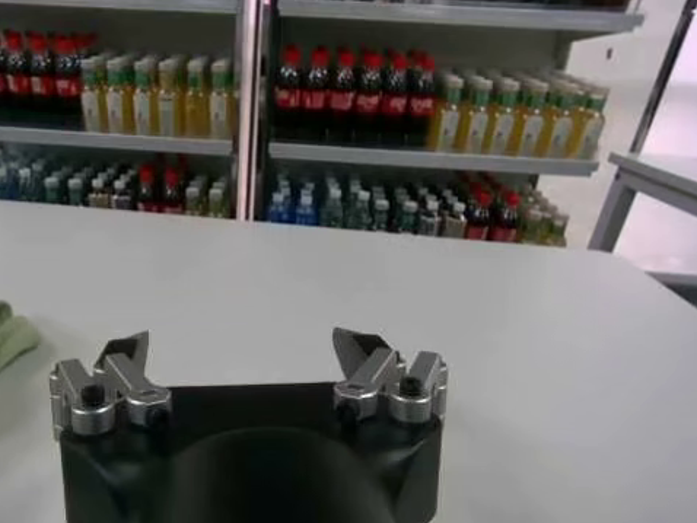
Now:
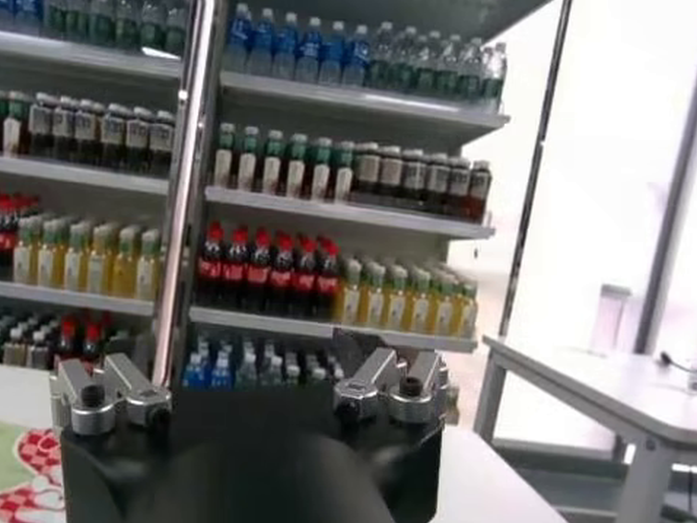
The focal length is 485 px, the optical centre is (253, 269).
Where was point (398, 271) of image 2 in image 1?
[508, 84]
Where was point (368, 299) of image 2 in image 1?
[469, 120]
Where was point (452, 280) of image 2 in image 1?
[576, 90]
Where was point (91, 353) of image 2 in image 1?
[172, 197]
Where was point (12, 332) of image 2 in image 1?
[93, 183]
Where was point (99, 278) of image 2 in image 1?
[171, 119]
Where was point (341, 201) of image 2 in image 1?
[440, 1]
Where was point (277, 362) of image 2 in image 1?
[364, 196]
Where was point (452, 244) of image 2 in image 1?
[576, 44]
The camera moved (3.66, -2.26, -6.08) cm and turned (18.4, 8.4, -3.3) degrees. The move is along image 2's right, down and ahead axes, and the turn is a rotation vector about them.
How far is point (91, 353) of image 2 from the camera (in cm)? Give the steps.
In image 1: (172, 197)
Lens distortion: small
Without the rotation = (172, 197) rotated by (-18.4, -8.4, 3.3) degrees = (96, 348)
Shift in x = 96 - 91 = 5 px, too small to triangulate
Estimated depth ~ 143.2 cm
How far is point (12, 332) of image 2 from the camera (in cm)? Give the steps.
In image 1: (93, 183)
Lens distortion: small
Without the rotation = (93, 183) rotated by (-18.4, -8.4, 3.3) degrees = (12, 328)
Shift in y = 328 - 332 = -4 px, too small to triangulate
Estimated depth ~ 143.2 cm
